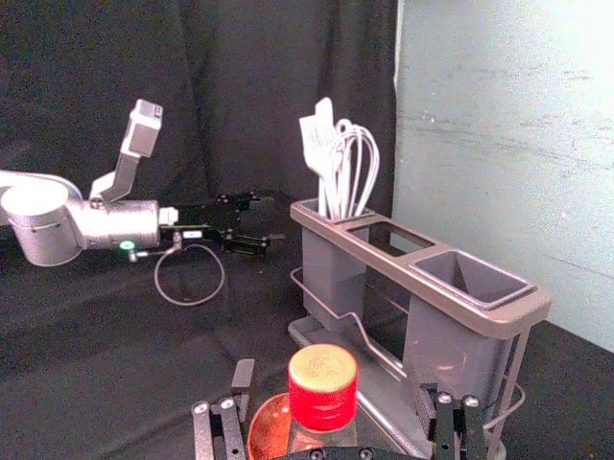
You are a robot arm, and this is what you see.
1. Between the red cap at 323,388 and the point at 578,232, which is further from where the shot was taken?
point at 578,232
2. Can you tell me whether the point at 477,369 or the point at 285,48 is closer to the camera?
point at 477,369
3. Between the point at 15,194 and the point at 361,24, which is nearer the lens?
point at 15,194
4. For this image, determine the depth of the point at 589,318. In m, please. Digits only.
0.700
